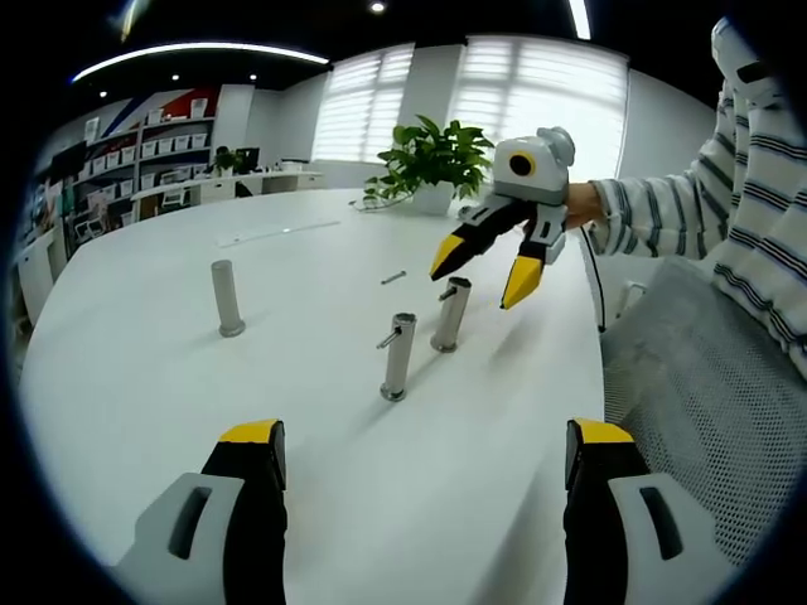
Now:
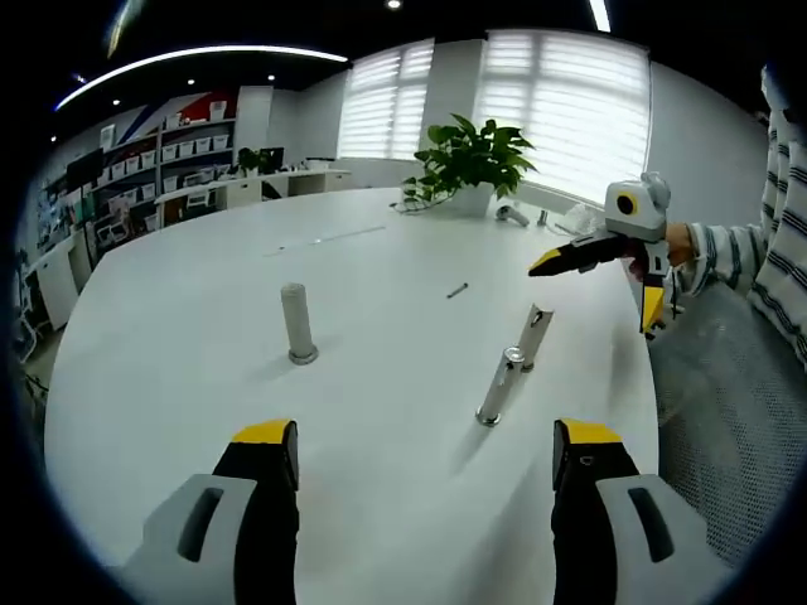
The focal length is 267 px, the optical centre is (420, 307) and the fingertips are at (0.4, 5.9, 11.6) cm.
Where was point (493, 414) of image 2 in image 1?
[397, 388]
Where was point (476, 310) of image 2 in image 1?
[408, 295]
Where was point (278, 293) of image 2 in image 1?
[209, 269]
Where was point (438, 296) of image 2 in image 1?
[373, 283]
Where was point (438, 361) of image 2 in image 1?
[356, 339]
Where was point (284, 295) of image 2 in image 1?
[213, 270]
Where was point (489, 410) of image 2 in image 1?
[393, 384]
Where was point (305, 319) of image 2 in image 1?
[232, 292]
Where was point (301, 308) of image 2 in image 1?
[229, 282]
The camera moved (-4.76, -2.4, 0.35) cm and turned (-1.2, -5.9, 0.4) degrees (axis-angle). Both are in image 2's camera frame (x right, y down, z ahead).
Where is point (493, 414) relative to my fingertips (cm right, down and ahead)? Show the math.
Match in image 1: (397, 388)
Lens distortion: too large to triangulate
Depth ~ 17.1 cm
Right of the camera ~ 5.1 cm
Down from the camera ~ 7.5 cm
Offset = (right, down, depth) - fingertips = (5.1, 7.5, 17.1) - (0.4, 5.9, 11.6) = (4.7, 1.6, 5.5) cm
Would the fingertips close on that exact spot? no
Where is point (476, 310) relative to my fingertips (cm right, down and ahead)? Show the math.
Match in image 1: (408, 295)
Lens distortion: small
With the camera's turn undone = (408, 295) rotated by (1.2, 5.9, -0.4) degrees = (435, 289)
Parallax in x = 435 - 476 = -41 px
Pixels from centre = 435 - 420 = 15 px
Depth = (focal length * move right - pixels from centre * move ahead) / parallax = (267 * (-4.76) - 15 * 0.35) / (-41) = (-1270.92 - 5.25) / (-41) = -1276.17 / (-41) = 31.1 cm
Right of the camera = (x - centre x) * depth / focal length = (476 - 420) * 31.1 / 267 = 6.5 cm
Down from the camera = (y - centre y) * depth / focal length = (310 - 307) * 31.1 / 267 = 0.3 cm
Offset = (right, down, depth) - fingertips = (6.5, 0.3, 31.1) - (0.4, 5.9, 11.6) = (6.1, -5.6, 19.5) cm
Would the fingertips close on that exact spot? no
